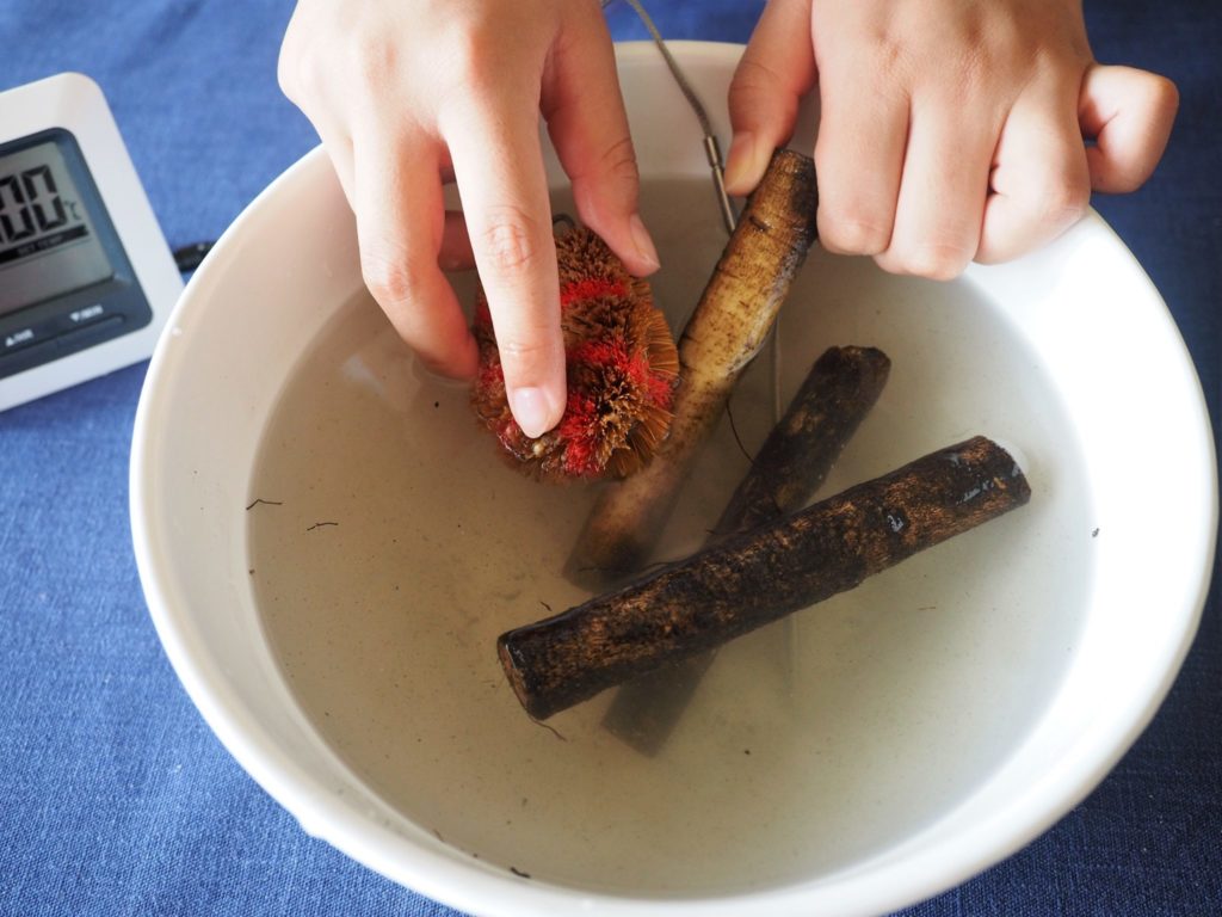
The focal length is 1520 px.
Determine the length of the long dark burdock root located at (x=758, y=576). 13.0 centimetres
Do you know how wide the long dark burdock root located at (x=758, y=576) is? 2.1 centimetres
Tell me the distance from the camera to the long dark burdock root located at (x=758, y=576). 35.9 centimetres
